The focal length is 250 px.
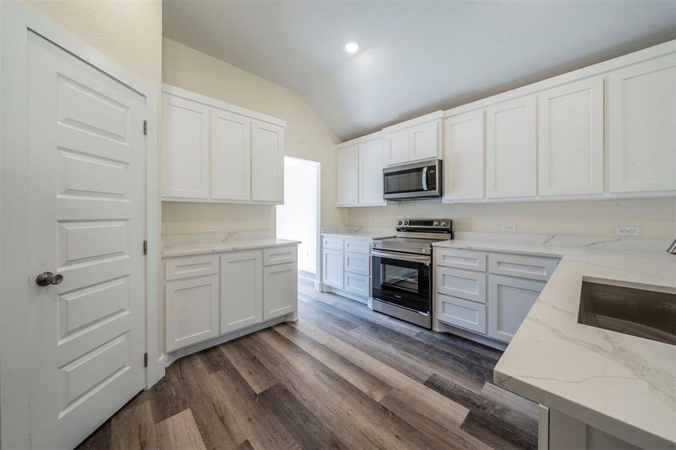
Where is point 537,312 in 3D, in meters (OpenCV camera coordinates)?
(0.63, 0.28, 0.80)

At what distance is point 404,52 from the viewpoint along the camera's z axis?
106 inches

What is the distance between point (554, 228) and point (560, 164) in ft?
2.11

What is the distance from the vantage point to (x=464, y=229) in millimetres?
3084

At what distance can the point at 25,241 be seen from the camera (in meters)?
1.16

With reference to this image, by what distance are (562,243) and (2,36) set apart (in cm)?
394

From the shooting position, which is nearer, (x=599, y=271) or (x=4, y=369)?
(x=4, y=369)

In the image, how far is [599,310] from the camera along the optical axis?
1227 mm

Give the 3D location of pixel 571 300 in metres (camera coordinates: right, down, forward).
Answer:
(0.83, 0.27, 0.90)

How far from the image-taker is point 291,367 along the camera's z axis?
209 centimetres

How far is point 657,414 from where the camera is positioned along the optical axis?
39 cm

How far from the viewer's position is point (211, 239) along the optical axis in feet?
9.28

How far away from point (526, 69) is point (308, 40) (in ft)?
7.24

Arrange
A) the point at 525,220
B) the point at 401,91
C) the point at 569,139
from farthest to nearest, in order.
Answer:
the point at 401,91, the point at 525,220, the point at 569,139

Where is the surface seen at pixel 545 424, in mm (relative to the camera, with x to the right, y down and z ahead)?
(405, 390, 493)

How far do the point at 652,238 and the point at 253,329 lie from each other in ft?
12.0

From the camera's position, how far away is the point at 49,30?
4.06 ft

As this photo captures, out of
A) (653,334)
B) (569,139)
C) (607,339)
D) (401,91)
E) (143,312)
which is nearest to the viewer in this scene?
(607,339)

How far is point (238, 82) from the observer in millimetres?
3098

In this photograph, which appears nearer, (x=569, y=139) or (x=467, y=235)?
(x=569, y=139)

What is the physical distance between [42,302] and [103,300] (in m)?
0.31

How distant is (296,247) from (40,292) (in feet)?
6.47

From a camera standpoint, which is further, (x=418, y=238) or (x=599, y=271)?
(x=418, y=238)
